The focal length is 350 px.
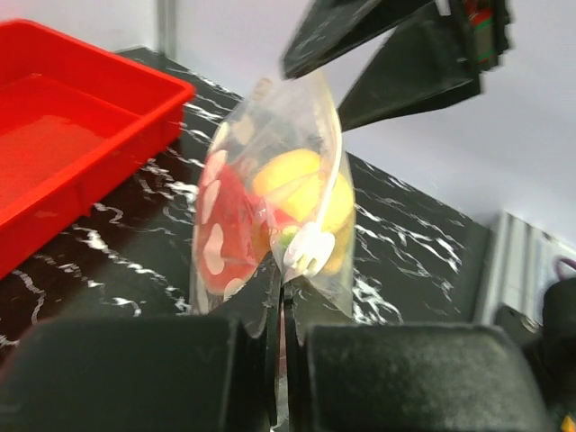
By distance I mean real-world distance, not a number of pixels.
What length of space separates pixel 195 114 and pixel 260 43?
7.40 inches

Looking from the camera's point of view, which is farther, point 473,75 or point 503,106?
point 503,106

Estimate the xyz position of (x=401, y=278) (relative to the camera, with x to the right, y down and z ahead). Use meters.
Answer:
(0.137, 0.072, 0.428)

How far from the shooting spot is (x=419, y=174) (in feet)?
1.951

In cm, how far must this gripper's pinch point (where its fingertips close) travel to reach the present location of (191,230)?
27.9

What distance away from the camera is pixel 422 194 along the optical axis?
0.558 metres

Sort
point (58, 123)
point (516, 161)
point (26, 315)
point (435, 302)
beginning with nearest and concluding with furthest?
point (26, 315)
point (435, 302)
point (58, 123)
point (516, 161)

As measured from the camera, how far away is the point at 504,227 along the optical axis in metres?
0.548

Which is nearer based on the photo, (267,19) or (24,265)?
(24,265)

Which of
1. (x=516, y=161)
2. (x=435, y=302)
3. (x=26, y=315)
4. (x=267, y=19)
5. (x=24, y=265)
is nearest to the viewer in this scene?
(x=26, y=315)

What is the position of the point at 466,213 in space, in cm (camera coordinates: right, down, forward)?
(30.7, -1.0, 60.4)

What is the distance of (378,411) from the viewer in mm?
30

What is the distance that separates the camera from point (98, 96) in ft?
1.735

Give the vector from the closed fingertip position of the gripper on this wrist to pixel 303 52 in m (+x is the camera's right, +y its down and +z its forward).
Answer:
(0.008, -0.095, 0.010)

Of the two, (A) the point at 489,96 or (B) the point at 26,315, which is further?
(A) the point at 489,96

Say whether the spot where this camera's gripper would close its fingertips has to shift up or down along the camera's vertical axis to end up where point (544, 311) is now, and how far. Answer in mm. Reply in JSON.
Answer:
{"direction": "down", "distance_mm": 62}

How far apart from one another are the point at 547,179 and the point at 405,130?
222mm

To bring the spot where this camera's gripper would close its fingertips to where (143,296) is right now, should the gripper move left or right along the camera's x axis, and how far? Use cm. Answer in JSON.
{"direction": "left", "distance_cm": 13.8}

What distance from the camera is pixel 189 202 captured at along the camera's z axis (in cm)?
43.5

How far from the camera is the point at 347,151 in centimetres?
60.1

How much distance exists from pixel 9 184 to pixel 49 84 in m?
0.228

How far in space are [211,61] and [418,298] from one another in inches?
23.46

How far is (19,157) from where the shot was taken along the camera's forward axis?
16.51 inches

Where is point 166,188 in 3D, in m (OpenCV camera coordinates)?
(-0.156, -0.039, 0.443)

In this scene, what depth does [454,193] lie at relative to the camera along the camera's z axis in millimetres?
599

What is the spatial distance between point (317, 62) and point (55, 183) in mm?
270

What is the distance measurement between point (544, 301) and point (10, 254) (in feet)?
1.559
